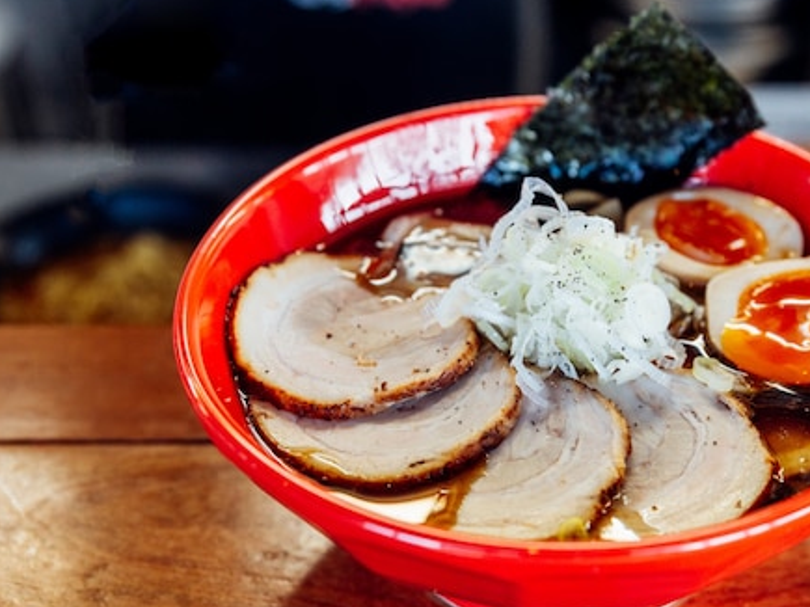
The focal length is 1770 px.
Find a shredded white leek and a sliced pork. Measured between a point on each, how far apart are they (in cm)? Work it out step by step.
Shredded white leek: pixel (568, 295), depth ≈ 50.0 cm
Sliced pork: pixel (401, 432), depth ≈ 47.7 cm
Difference in the image plane ≈ 5.8 cm
Depth difference = 50.0 - 47.7 = 2.3 cm
Total distance = √(difference in the image plane² + depth difference²) = √(5.8² + 2.3²) = 6.2 cm
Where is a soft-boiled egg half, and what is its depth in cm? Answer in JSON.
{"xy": [797, 319], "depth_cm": 52.6}
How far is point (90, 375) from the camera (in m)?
0.564
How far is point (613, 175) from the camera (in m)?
0.579
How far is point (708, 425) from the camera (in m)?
0.482
